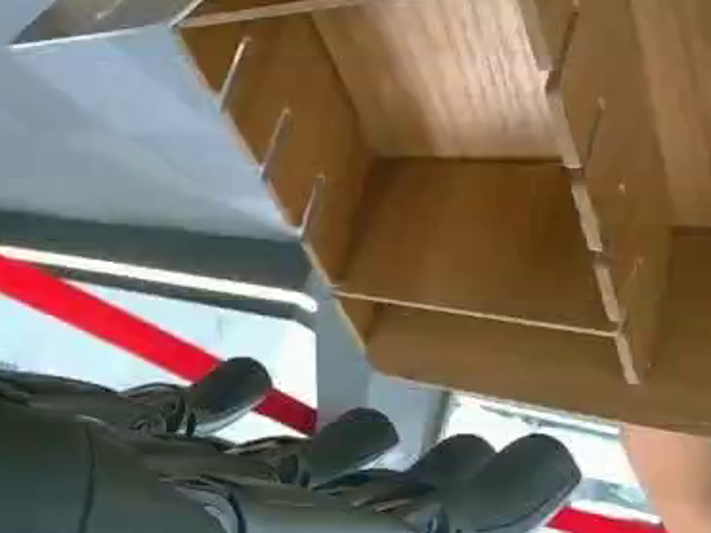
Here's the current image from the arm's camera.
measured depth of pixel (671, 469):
73.0 centimetres
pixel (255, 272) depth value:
358.4 centimetres
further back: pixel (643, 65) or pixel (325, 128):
Pixel (325, 128)
